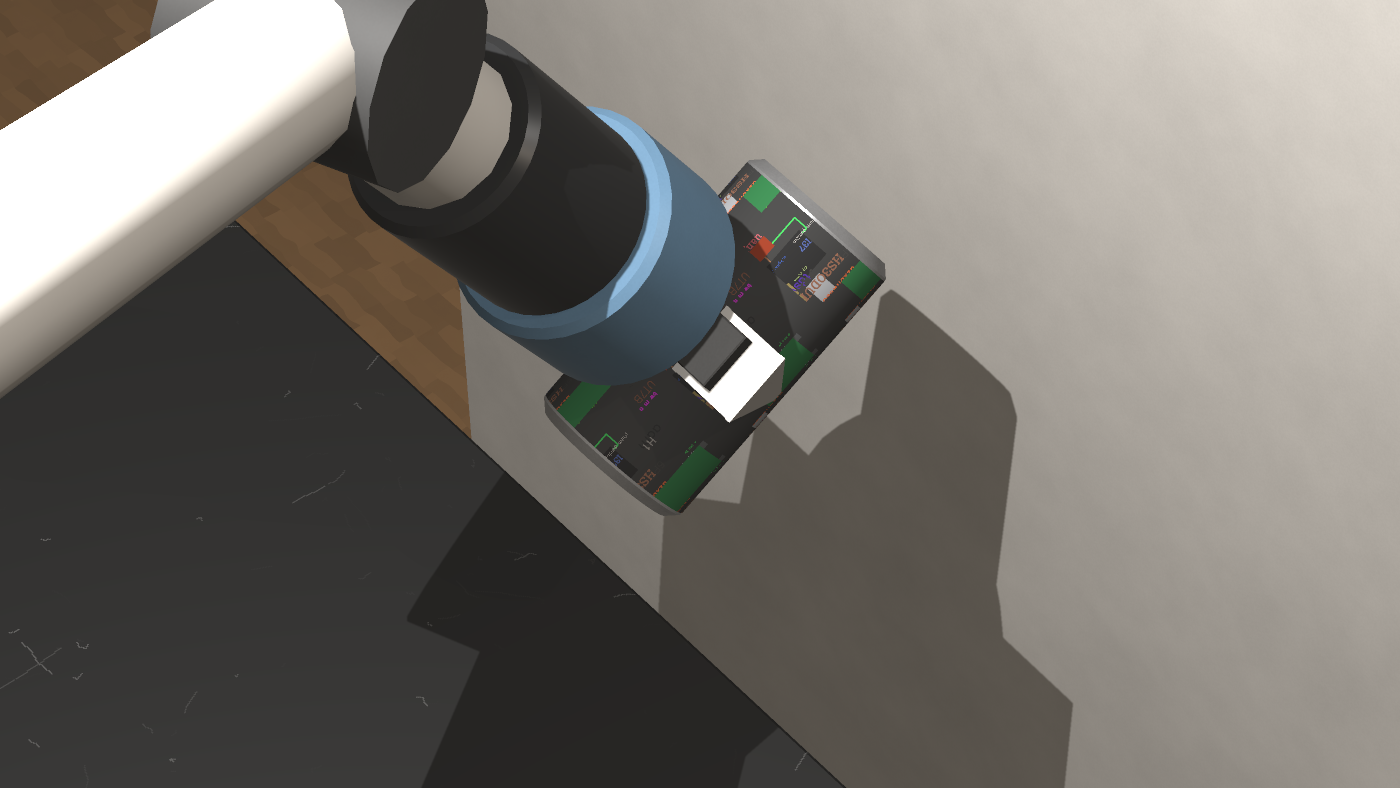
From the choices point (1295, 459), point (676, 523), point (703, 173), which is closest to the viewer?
point (1295, 459)

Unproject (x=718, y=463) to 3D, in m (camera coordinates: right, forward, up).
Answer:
(0.007, 1.216, -0.025)

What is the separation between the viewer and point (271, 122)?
897 mm

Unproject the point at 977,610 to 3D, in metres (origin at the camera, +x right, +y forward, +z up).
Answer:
(0.119, 1.447, -0.093)

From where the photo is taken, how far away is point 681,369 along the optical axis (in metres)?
1.153

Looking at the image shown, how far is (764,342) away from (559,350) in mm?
72

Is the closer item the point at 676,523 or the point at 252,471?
the point at 252,471

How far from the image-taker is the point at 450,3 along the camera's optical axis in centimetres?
97.5

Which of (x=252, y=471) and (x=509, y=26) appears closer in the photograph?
(x=252, y=471)

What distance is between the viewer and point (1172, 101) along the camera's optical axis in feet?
3.804

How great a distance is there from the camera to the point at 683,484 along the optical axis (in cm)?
120.8

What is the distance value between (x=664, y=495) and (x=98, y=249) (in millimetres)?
429

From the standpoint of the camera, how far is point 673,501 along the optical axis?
3.972 feet

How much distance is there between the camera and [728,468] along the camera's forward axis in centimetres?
156.9

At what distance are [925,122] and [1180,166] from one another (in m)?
0.143

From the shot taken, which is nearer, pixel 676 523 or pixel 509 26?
pixel 509 26

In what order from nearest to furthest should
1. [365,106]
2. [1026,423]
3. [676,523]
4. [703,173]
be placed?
[365,106]
[1026,423]
[703,173]
[676,523]

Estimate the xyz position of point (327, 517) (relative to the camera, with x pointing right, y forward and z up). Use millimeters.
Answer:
(-155, 1395, -51)

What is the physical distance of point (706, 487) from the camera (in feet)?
5.242

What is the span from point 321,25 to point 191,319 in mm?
549

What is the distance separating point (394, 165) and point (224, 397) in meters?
0.481

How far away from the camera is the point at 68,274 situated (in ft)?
2.590
